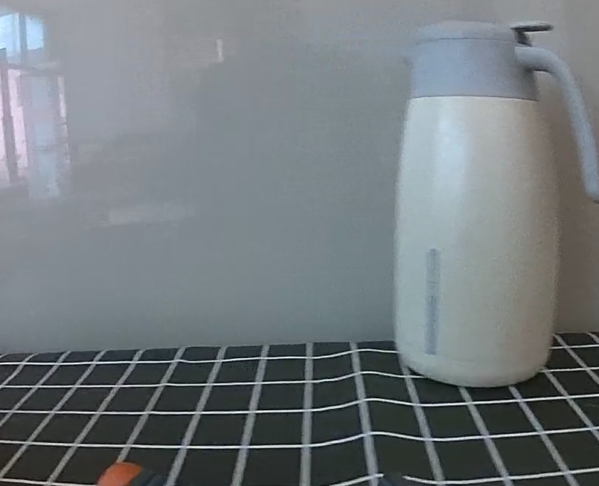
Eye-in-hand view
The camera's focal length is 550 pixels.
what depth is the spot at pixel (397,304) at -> 43.6cm
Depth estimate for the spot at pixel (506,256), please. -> 37.3cm
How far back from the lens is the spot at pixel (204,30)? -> 49.1cm
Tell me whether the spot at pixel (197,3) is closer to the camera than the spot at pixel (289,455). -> no
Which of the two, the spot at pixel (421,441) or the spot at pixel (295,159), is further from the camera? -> the spot at pixel (295,159)
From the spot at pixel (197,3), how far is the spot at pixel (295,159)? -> 17.9cm
